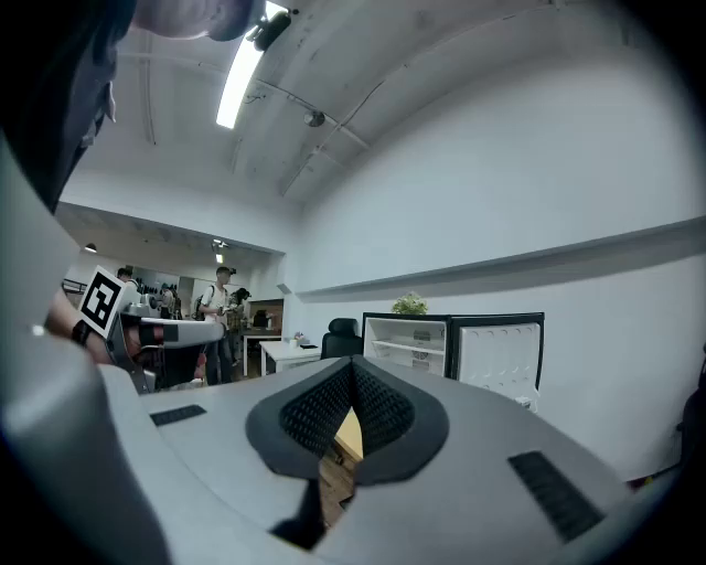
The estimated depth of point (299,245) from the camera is 270.0cm.
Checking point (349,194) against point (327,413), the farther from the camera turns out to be point (349,194).
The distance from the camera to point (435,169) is 96.2cm.
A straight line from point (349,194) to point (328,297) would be 120.6cm long.
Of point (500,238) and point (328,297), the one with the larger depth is point (328,297).
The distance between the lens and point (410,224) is 107.7cm.
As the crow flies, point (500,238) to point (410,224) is 56.7cm.
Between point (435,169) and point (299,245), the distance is 228.2cm.
